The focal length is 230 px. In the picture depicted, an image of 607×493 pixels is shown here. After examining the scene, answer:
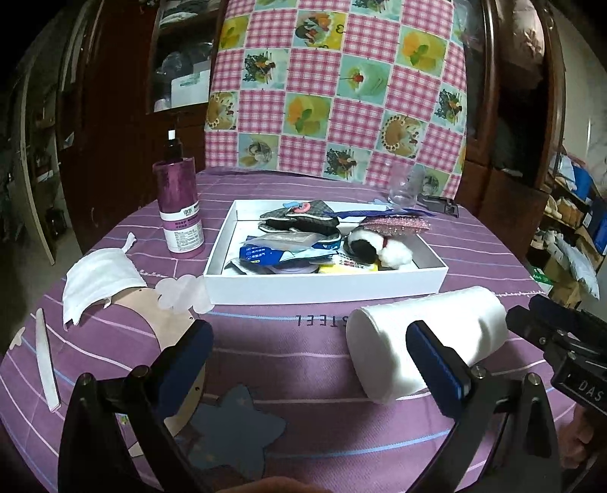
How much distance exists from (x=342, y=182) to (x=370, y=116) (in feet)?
0.664

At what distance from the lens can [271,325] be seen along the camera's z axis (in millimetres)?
211

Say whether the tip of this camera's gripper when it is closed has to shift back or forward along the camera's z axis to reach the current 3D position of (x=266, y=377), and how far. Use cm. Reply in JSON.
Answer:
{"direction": "forward", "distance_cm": 3.4}

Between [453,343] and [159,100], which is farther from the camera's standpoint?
[159,100]

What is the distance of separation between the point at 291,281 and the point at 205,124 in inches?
23.90

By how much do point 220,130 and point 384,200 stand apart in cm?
48.9

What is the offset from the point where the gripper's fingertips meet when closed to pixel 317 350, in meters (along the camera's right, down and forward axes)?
(0.008, 0.049, 0.061)

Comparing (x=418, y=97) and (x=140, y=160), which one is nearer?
(x=418, y=97)

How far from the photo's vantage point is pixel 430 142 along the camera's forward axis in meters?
0.506

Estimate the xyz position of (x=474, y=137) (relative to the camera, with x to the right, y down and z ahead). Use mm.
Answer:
(510, -361, 516)

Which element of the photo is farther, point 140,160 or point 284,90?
point 140,160

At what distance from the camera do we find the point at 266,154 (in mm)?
605

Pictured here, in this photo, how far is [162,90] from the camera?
528 mm

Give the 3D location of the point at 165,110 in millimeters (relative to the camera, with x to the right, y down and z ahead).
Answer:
(-464, -467, 539)

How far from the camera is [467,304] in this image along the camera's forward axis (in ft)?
0.531

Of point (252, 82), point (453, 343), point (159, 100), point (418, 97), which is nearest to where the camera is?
point (453, 343)

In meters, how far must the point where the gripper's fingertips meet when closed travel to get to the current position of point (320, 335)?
0.086

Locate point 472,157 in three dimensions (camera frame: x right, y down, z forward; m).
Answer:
(0.507, -0.299, 0.542)

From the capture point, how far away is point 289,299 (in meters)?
0.226

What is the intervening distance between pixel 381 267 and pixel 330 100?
1.478 ft

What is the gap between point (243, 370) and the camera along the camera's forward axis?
16.8 cm

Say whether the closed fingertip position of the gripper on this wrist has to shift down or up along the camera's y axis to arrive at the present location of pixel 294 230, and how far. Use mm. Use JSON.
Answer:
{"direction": "up", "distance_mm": 68}

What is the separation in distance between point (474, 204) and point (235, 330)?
78.7 centimetres

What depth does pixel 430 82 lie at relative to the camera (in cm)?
39.2

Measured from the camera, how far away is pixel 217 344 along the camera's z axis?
186 mm

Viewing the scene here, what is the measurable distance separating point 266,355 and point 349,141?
549mm

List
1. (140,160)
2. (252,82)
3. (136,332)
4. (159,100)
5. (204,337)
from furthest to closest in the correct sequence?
(140,160)
(159,100)
(252,82)
(136,332)
(204,337)
